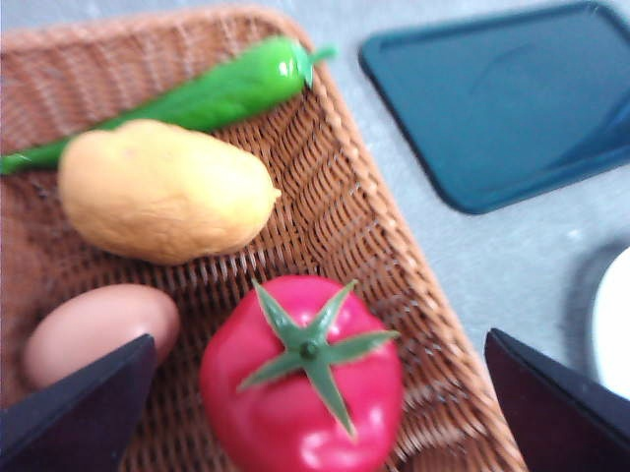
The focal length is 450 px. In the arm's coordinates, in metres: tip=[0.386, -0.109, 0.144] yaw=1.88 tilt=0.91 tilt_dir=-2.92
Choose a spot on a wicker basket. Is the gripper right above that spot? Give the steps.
Wicker basket: at (354, 215)
Where the gripper would land: (314, 374)
Gap right in the picture ≈ 0.022 m
Gap up in the picture ≈ 0.085 m
Picture right, in the arm's axes = (cos(yaw), sin(yaw)) = (cos(1.88), sin(1.88)) = (-0.304, 0.953)
Picture up, in the arm's axes = (-sin(yaw), cos(yaw)) = (-0.953, -0.304)
Move = gap right × picture right + gap up × picture up = 0.022 × (-0.304, 0.953) + 0.085 × (-0.953, -0.304) = (-0.088, -0.005) m
Goal = tip + move = (0.386, -0.109) + (-0.088, -0.005) = (0.298, -0.114) m
Distance to move = √((-0.088)² + (-0.005)²) = 0.088 m
Lined up (within 0.02 m)? 0.088 ≥ 0.02, so no
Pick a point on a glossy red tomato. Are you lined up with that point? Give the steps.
Glossy red tomato: at (302, 384)
Where the gripper would land: (314, 374)
Gap right in the picture ≈ -0.003 m
Gap up in the picture ≈ -0.003 m
Picture right, in the arm's axes = (cos(yaw), sin(yaw)) = (cos(1.88), sin(1.88)) = (-0.304, 0.953)
Picture up, in the arm's axes = (-sin(yaw), cos(yaw)) = (-0.953, -0.304)
Move = gap right × picture right + gap up × picture up = -0.003 × (-0.304, 0.953) + (-0.003) × (-0.953, -0.304) = (0.004, -0.002) m
Goal = tip + move = (0.386, -0.109) + (0.004, -0.002) = (0.390, -0.111) m
Distance to move = √(0.004² + (-0.002)²) = 0.004 m
Lined up (within 0.02 m)? 0.004 < 0.02, so yes
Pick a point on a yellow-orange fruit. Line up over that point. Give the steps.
Yellow-orange fruit: at (161, 192)
Where the gripper would land: (314, 374)
Gap right in the picture ≈ -0.065 m
Gap up in the picture ≈ 0.076 m
Picture right, in the arm's axes = (cos(yaw), sin(yaw)) = (cos(1.88), sin(1.88)) = (-0.304, 0.953)
Picture up, in the arm's axes = (-sin(yaw), cos(yaw)) = (-0.953, -0.304)
Move = gap right × picture right + gap up × picture up = -0.065 × (-0.304, 0.953) + 0.076 × (-0.953, -0.304) = (-0.053, -0.085) m
Goal = tip + move = (0.386, -0.109) + (-0.053, -0.085) = (0.333, -0.194) m
Distance to move = √((-0.053)² + (-0.085)²) = 0.100 m
Lined up before the move (within 0.02 m)? 0.100 ≥ 0.02, so no
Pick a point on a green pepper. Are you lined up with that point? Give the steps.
Green pepper: at (198, 99)
Where the gripper would land: (314, 374)
Gap right in the picture ≈ -0.061 m
Gap up in the picture ≈ 0.148 m
Picture right, in the arm's axes = (cos(yaw), sin(yaw)) = (cos(1.88), sin(1.88)) = (-0.304, 0.953)
Picture up, in the arm's axes = (-sin(yaw), cos(yaw)) = (-0.953, -0.304)
Move = gap right × picture right + gap up × picture up = -0.061 × (-0.304, 0.953) + 0.148 × (-0.953, -0.304) = (-0.122, -0.103) m
Goal = tip + move = (0.386, -0.109) + (-0.122, -0.103) = (0.264, -0.212) m
Distance to move = √((-0.122)² + (-0.103)²) = 0.160 m
Lined up (within 0.02 m)? 0.160 ≥ 0.02, so no
